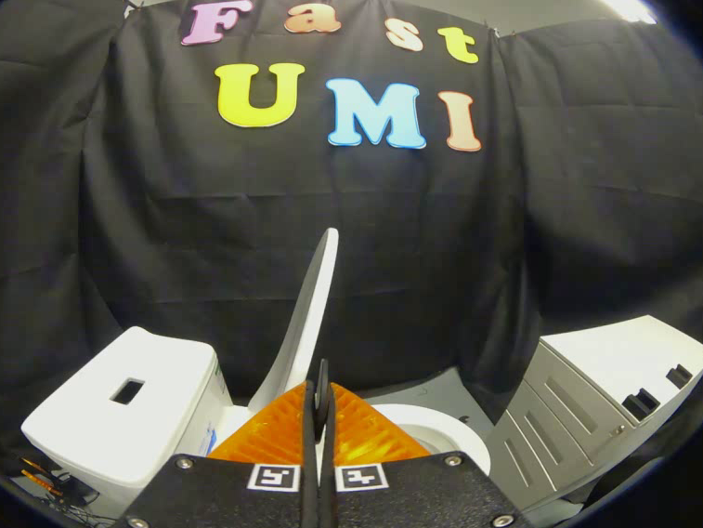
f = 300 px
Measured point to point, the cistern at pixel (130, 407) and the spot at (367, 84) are 130 centimeters apart.
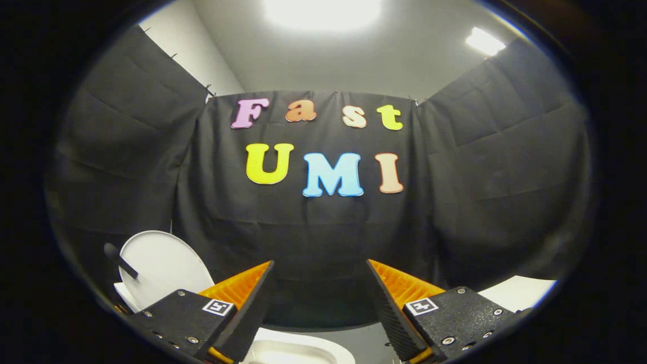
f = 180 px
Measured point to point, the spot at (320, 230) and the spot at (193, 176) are 98 centimeters apart.
